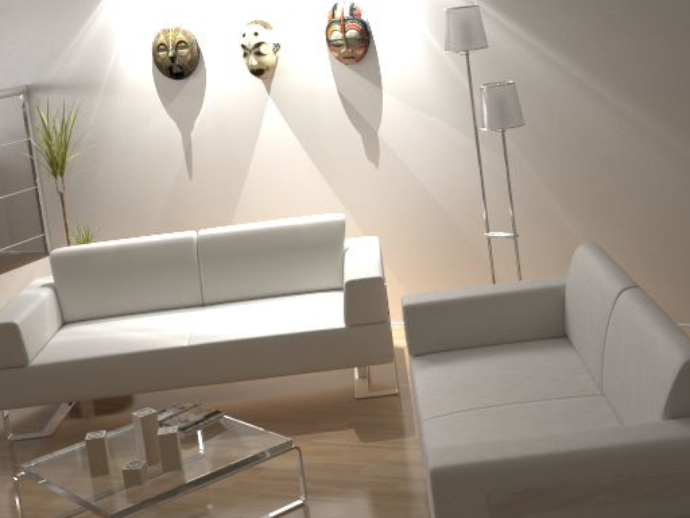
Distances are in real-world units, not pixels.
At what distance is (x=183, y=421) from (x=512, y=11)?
2627 mm

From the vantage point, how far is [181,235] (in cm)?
580

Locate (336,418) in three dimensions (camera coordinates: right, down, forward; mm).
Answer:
(-38, 677, 5175)

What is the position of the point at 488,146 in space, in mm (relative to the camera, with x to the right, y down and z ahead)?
(729, -573, 5979)

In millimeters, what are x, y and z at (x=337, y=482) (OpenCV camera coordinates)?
(-28, 822, 4520)

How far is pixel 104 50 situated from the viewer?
6.84 m

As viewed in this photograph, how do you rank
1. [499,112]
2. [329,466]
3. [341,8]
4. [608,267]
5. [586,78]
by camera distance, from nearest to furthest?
[608,267], [329,466], [499,112], [586,78], [341,8]

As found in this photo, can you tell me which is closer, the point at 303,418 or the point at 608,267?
the point at 608,267

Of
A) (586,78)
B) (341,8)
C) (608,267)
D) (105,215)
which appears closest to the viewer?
(608,267)

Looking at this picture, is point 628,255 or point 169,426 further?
point 628,255

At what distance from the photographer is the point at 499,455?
3077 mm

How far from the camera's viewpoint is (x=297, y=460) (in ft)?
14.3

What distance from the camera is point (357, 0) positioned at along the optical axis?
19.9 feet

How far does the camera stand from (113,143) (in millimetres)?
6974

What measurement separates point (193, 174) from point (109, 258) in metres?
1.15

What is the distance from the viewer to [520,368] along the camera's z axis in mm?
4250

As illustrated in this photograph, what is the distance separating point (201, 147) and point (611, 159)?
7.67ft

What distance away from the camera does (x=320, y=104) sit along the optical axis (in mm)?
6327

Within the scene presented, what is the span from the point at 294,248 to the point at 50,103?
2.25 m

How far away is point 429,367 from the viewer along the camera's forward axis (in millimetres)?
4437

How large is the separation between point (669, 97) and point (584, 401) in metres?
2.19

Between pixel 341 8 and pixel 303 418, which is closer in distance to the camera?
pixel 303 418

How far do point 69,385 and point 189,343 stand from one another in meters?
0.55
